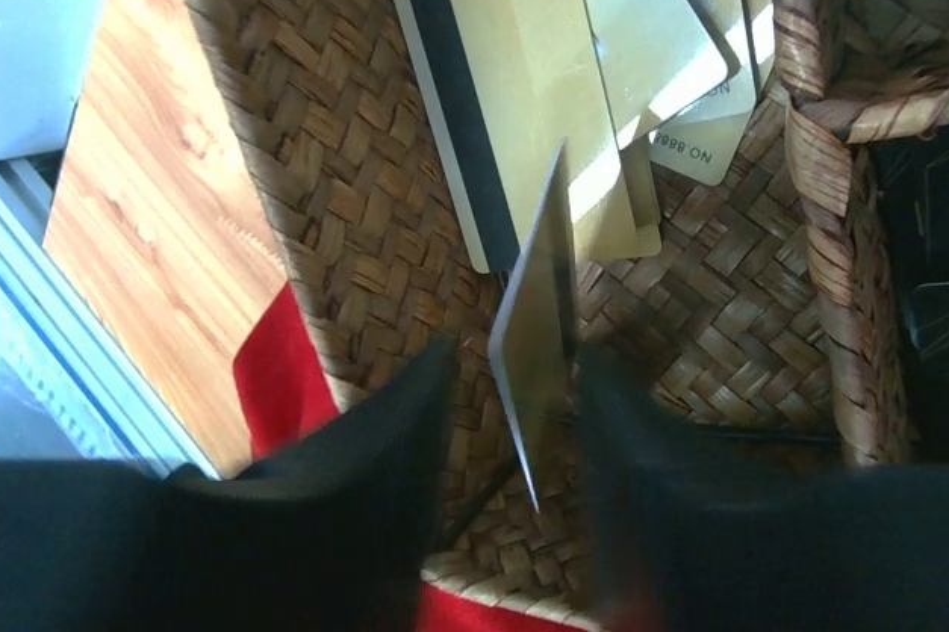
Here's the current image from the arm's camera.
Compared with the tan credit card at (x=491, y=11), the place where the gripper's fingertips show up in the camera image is lower.
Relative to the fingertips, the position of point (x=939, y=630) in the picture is lower.
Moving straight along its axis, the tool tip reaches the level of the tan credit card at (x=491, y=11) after 79 millimeters.
